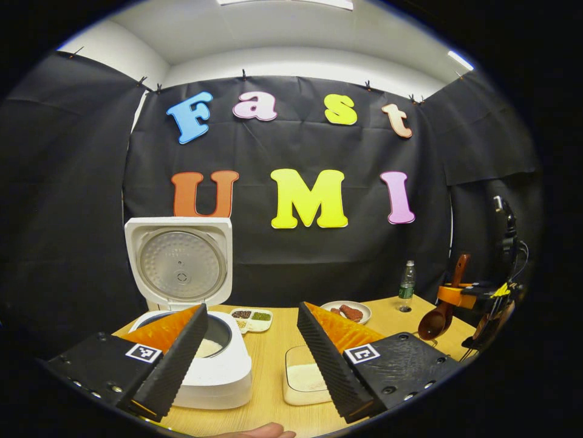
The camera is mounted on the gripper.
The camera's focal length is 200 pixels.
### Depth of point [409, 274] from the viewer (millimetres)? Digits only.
561

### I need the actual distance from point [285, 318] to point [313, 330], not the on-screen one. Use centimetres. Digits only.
58.5

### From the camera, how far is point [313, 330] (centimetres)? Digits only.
10.7

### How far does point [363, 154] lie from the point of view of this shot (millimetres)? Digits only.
856

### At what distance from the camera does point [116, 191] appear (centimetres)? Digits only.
58.3

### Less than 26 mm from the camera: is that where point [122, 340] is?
No

